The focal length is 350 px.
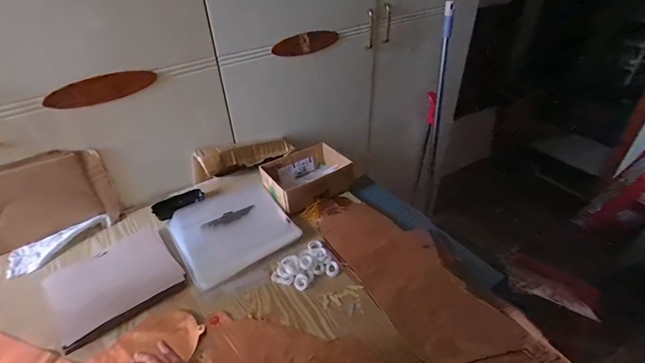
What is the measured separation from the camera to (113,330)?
22.58 inches

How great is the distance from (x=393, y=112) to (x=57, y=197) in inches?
39.41

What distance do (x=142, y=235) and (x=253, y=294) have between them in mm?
285

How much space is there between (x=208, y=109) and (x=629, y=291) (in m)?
0.899

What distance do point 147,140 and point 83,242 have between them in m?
0.253

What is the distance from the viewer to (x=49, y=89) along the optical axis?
644 millimetres

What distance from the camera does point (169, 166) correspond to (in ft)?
2.713

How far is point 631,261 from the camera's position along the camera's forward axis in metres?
0.531

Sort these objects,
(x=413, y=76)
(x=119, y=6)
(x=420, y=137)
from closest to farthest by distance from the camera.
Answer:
(x=119, y=6) < (x=413, y=76) < (x=420, y=137)

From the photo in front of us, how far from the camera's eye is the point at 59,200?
28.45 inches

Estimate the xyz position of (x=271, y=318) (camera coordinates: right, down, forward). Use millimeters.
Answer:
(-86, 233, 588)

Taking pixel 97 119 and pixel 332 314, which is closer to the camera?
pixel 332 314

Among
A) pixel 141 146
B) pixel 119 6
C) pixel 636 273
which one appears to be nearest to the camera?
pixel 636 273

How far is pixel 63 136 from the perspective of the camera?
0.679 meters

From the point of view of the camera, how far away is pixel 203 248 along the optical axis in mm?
696

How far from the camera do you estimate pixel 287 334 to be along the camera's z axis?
566 mm

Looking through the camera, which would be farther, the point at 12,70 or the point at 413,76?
the point at 413,76

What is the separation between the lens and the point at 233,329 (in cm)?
57.5

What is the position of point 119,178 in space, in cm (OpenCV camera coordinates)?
(-44.9, -0.6, 76.5)

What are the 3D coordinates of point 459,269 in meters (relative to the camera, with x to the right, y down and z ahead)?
(0.276, 0.176, 0.696)

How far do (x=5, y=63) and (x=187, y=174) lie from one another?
0.385 metres

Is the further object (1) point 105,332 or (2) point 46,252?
(2) point 46,252

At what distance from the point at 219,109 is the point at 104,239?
387mm
